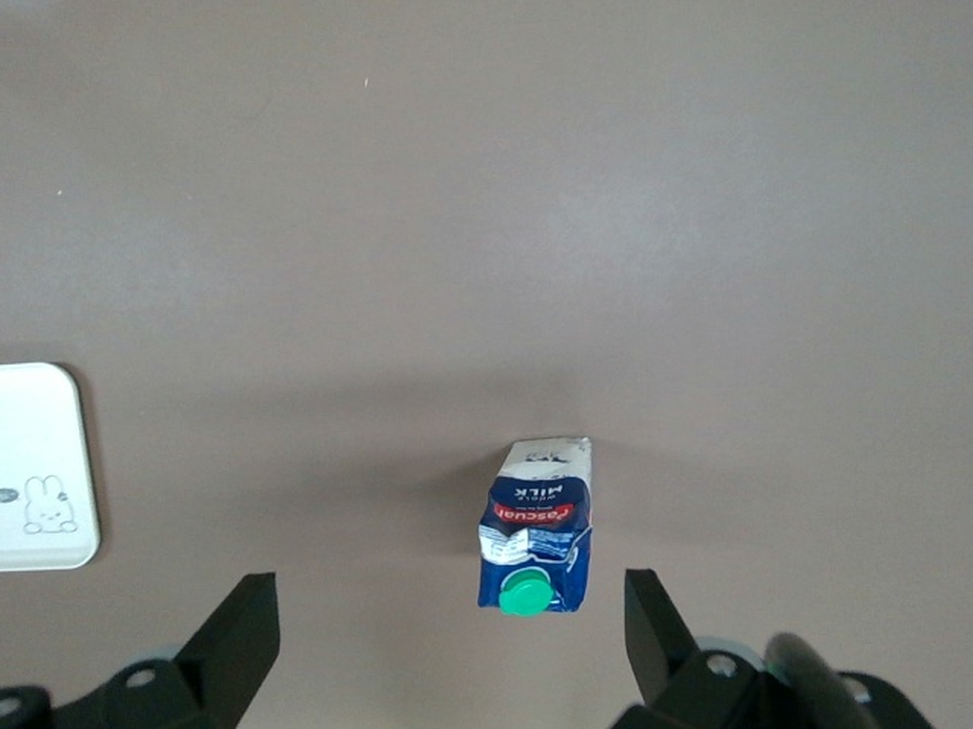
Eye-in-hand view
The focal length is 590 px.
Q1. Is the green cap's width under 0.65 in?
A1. nope

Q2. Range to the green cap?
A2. 14.3 in

